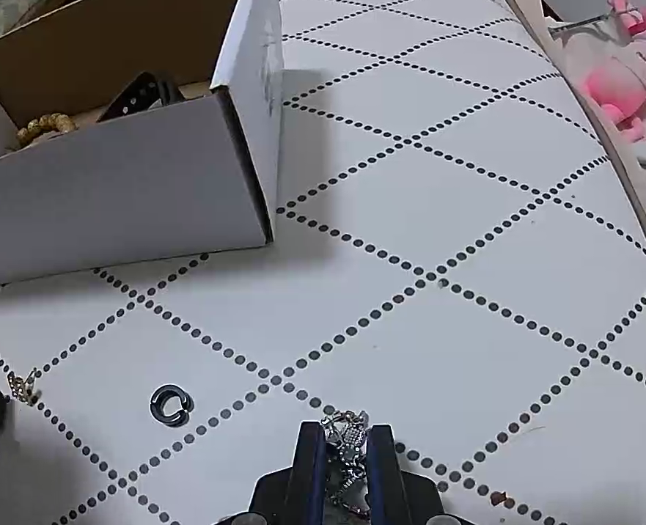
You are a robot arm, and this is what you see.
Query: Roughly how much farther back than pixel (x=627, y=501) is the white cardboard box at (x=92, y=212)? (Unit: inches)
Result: 1.4 inches
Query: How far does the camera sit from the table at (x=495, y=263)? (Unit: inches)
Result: 6.0 inches
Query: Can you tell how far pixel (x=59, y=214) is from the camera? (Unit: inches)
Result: 5.4 inches
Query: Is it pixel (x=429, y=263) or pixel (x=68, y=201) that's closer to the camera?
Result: pixel (x=68, y=201)
